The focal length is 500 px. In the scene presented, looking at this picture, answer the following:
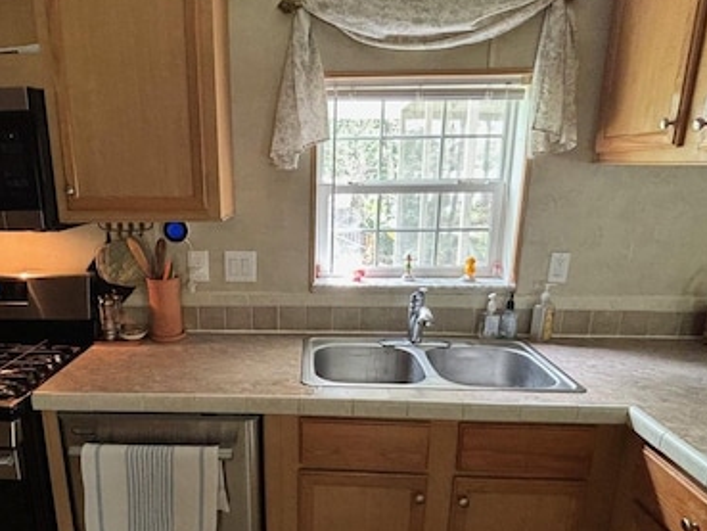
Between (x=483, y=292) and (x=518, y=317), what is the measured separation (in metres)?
0.16

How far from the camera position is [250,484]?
4.63 feet

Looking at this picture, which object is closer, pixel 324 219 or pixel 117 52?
pixel 117 52

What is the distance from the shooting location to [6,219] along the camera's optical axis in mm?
1426

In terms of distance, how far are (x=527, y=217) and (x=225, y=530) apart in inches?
60.9

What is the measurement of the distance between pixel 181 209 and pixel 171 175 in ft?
0.37

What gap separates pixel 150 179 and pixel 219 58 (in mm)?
435

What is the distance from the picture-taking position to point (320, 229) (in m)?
2.04

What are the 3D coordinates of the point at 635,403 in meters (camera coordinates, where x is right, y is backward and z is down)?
(0.75, -1.48, 0.39)

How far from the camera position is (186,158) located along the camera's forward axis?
61.0 inches

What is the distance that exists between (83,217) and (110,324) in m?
0.46

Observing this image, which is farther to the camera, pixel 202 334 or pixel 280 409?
pixel 202 334

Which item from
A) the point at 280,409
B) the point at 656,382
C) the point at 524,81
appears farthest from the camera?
the point at 524,81

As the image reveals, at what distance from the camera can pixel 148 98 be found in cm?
151

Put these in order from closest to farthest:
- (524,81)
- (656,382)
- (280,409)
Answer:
(280,409) → (656,382) → (524,81)

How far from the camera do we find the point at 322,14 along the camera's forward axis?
1.80m

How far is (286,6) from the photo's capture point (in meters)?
1.80

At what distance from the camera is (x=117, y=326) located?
1.79m

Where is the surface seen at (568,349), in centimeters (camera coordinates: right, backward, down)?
(75, -194, 32)

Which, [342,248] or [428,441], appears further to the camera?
[342,248]

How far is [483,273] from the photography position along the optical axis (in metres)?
2.14

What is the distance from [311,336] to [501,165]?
986 mm

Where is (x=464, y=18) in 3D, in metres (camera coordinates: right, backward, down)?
(0.35, -1.82, -0.81)
